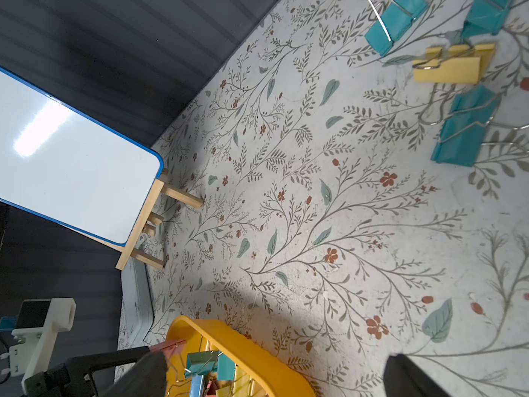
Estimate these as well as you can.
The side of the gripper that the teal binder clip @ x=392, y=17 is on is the right.
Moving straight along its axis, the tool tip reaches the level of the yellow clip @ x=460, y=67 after 16.4cm.
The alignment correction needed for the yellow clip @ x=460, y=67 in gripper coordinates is 14.1cm right and 10.0cm up.
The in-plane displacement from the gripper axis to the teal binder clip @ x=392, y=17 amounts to 10.9cm right and 14.3cm up.
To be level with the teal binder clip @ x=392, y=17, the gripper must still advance 23.8cm.
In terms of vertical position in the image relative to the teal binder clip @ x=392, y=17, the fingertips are further down.
